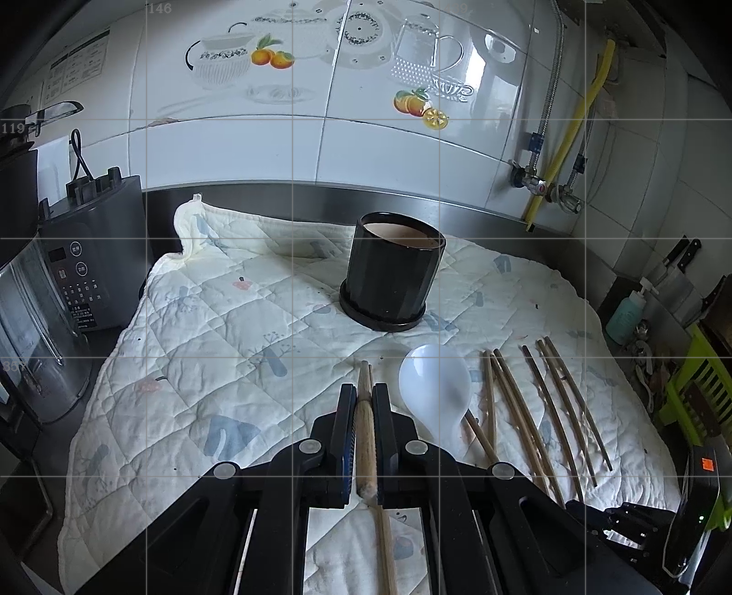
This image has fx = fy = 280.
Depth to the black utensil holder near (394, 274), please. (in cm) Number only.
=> 29.4
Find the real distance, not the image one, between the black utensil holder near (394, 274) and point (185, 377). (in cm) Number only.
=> 23.7
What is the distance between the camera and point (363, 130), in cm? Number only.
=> 36.8
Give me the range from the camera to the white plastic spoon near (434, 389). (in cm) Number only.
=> 26.9
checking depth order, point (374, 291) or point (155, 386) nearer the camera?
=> point (155, 386)
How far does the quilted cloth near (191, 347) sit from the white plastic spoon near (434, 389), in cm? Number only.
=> 25.4
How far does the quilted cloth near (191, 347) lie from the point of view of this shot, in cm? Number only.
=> 25.3
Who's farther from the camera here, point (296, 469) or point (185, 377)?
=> point (185, 377)
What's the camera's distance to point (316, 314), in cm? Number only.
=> 33.4
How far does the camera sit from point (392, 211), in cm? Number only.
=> 44.3
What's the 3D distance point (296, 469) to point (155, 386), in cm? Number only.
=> 22.8
